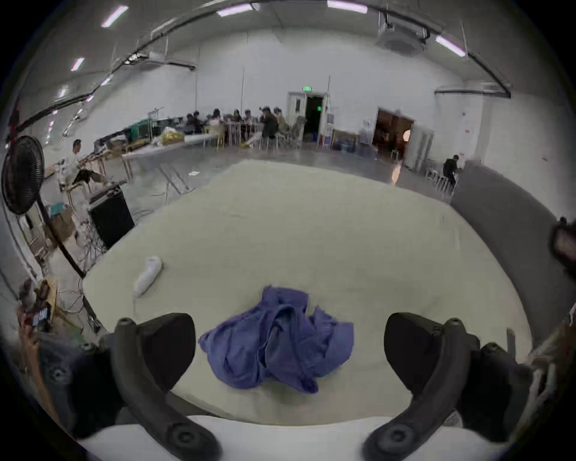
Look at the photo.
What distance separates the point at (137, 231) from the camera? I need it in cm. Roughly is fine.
51 cm
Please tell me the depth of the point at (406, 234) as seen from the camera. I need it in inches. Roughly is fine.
25 in
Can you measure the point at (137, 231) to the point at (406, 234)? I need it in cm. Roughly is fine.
114 cm
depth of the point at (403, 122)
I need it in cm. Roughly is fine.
519 cm
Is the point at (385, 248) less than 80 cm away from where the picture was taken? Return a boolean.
true
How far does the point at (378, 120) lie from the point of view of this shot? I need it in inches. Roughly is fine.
218 in
